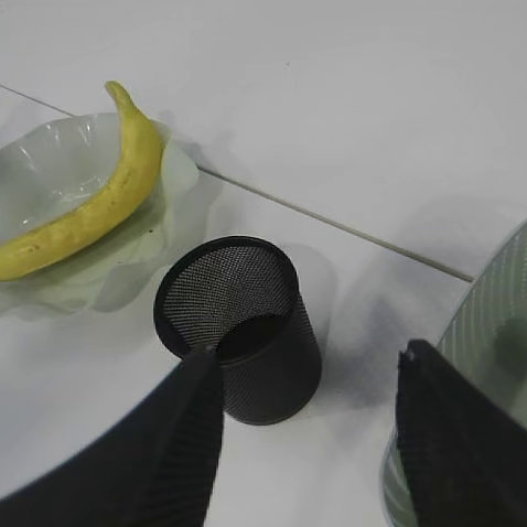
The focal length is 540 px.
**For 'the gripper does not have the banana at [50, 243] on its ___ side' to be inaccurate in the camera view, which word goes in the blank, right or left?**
left

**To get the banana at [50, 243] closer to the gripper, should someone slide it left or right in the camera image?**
right

